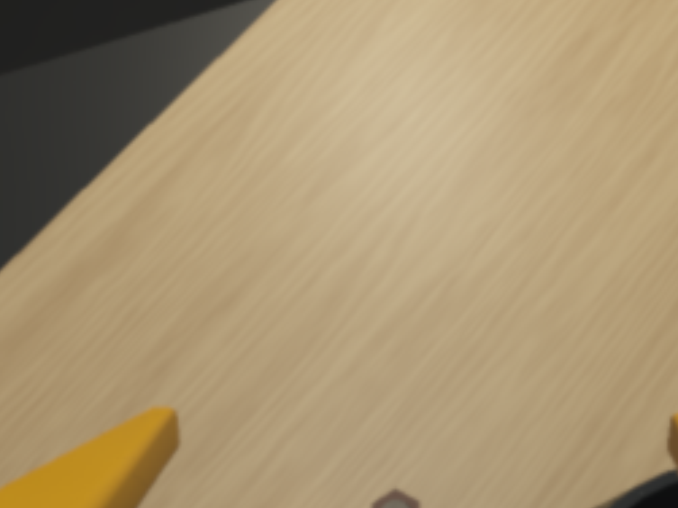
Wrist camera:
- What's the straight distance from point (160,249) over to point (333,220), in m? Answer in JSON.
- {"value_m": 0.061}
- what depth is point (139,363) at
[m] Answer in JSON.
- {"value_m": 0.281}
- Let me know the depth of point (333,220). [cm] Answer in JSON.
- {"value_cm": 29.5}
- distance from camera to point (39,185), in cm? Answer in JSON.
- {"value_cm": 30.2}
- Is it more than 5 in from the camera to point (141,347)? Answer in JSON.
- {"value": true}
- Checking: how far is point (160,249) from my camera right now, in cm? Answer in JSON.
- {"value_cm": 29.3}
